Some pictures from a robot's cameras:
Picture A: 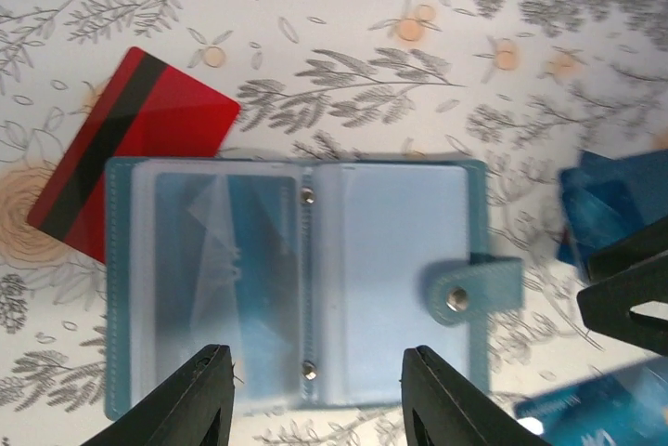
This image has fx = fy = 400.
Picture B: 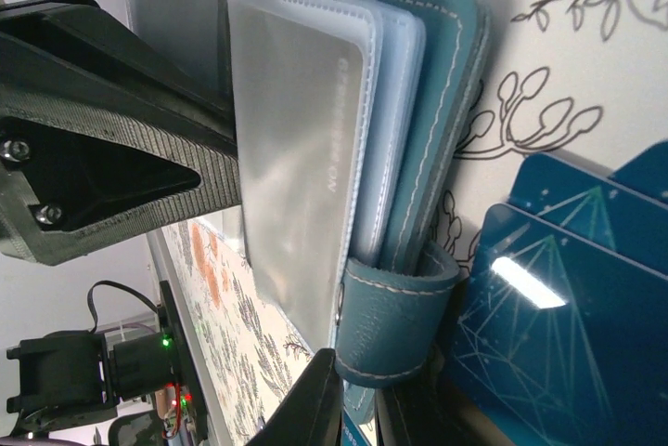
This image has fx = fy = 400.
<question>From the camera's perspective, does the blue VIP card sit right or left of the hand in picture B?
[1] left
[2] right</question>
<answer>2</answer>
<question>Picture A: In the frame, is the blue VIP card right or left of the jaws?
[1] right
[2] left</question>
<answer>1</answer>
